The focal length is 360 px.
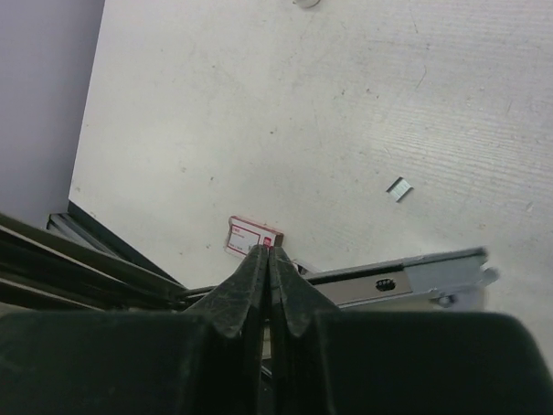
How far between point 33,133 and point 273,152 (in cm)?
48.7

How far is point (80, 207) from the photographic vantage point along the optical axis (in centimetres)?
61.2

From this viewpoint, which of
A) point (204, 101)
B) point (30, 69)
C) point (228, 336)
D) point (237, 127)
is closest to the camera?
point (228, 336)

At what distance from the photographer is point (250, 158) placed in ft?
1.279

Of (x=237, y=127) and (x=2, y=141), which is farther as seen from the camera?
(x=2, y=141)

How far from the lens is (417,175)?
288mm

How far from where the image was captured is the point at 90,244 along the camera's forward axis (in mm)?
578

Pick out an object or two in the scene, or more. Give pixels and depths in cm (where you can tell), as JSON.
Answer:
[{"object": "box", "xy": [250, 238]}, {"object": "strip", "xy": [399, 187], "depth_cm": 29.6}]

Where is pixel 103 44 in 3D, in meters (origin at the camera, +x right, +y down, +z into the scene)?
(-0.280, -0.265, 0.576)

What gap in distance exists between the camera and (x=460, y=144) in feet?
0.886

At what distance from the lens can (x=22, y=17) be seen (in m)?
0.551

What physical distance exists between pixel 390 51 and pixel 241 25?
18.3 cm

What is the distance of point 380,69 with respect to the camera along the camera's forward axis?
30.7 centimetres

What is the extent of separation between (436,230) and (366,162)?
8.1cm

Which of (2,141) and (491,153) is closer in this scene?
(491,153)

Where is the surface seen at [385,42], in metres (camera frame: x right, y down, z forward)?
(0.093, -0.141, 0.305)

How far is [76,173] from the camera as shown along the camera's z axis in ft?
2.040

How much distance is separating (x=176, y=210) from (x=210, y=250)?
7.8 cm
